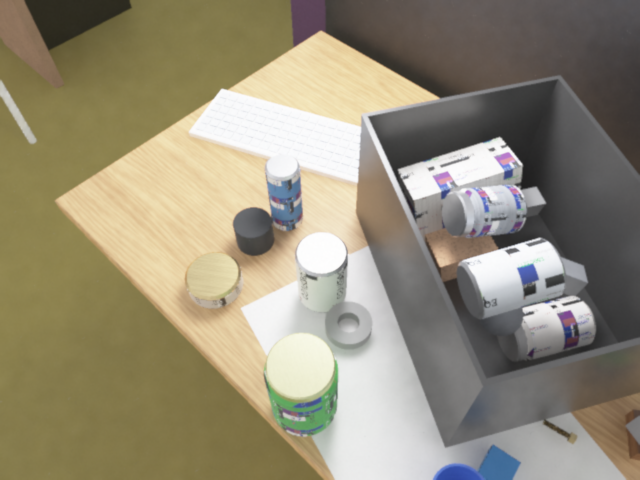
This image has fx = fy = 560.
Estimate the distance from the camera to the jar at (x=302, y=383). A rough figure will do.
0.63 metres.
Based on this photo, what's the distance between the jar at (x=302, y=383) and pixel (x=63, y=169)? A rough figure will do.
1.86 metres.
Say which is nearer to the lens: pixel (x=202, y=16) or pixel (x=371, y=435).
Pixel (x=371, y=435).
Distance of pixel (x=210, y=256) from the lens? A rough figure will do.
0.86 metres.
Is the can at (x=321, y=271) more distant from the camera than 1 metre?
No.
